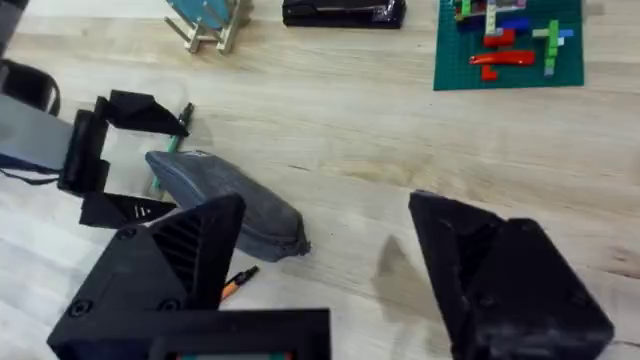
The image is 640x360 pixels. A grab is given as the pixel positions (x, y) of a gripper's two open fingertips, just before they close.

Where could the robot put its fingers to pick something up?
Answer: [[513, 41], [580, 56]]

